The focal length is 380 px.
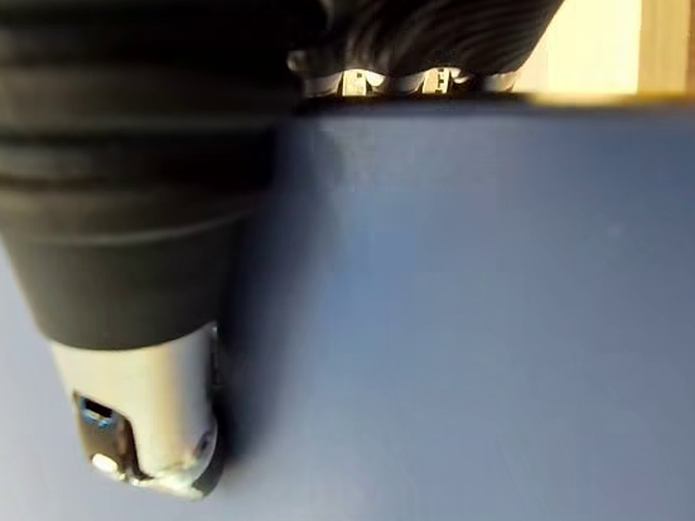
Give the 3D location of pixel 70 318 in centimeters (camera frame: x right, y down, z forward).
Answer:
(-7.1, 1.5, 9.3)

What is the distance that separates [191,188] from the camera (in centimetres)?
5.8

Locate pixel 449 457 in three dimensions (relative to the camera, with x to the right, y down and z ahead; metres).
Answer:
(0.029, 0.056, 0.110)

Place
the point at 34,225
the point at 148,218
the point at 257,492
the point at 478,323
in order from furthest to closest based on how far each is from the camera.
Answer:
the point at 257,492 → the point at 478,323 → the point at 34,225 → the point at 148,218

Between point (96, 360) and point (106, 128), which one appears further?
point (96, 360)

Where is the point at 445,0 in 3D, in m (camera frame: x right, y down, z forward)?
(0.014, -0.037, 0.056)

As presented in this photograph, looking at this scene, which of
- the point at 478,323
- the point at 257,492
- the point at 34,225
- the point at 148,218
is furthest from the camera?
the point at 257,492

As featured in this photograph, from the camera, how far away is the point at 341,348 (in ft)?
0.37

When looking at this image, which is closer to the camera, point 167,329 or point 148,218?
point 148,218

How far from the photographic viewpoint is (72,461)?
0.14 metres

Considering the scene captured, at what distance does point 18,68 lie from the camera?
0.07 meters

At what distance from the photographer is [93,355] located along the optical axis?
0.10 meters

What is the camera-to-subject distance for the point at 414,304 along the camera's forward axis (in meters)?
0.10

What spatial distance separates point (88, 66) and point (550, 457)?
5.41 inches

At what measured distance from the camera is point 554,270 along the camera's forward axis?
9.3 cm

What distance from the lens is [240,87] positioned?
0.09 meters

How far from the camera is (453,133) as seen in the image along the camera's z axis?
94 mm

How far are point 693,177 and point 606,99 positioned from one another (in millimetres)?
25

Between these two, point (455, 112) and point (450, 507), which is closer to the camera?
point (455, 112)

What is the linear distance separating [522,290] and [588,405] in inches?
1.22

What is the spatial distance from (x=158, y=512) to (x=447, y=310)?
122 mm

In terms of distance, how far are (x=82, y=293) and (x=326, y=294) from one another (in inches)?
2.44

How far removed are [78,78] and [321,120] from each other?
48mm
